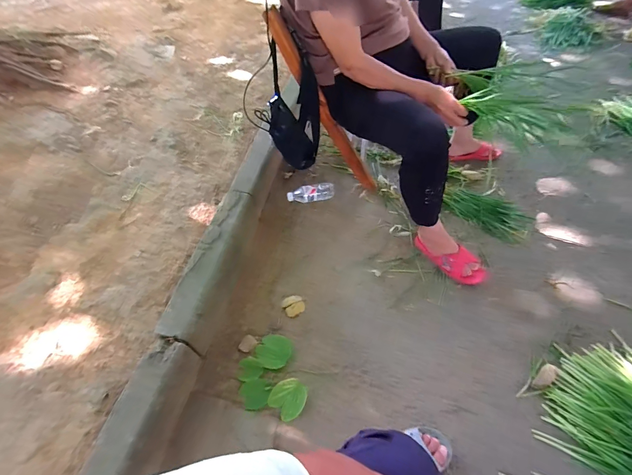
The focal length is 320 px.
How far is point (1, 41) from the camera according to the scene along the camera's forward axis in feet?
5.13

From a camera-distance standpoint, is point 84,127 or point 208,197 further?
point 84,127

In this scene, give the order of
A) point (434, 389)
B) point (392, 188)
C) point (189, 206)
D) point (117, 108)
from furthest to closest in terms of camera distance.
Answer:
point (117, 108) > point (392, 188) > point (189, 206) > point (434, 389)

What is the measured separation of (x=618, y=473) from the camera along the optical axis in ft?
2.30

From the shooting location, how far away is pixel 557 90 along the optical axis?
5.424 feet

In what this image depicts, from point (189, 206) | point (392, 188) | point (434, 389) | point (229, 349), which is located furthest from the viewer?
point (392, 188)

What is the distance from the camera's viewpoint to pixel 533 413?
789mm

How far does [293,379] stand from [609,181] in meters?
1.40

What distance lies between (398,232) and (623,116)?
1.20 meters

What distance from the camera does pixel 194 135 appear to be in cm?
130.0

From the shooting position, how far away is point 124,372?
0.75 metres

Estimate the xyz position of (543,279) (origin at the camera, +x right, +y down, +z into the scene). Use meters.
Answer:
(0.701, 0.131, 0.989)

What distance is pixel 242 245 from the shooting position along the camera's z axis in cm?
104.4

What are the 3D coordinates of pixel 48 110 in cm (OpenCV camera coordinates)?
(-115.5, -54.6, 138.3)

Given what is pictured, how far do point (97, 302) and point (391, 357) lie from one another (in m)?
0.81

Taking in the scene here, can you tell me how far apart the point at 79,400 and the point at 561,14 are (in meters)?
2.98

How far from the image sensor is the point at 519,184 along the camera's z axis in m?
1.25

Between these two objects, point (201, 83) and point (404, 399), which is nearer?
point (404, 399)

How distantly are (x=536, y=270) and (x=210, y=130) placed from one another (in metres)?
1.30

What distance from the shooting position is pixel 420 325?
0.91 metres

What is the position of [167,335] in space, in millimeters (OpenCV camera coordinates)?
(-357, 235, 770)

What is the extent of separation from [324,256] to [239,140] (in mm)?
604

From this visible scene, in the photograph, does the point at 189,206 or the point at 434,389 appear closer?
the point at 434,389
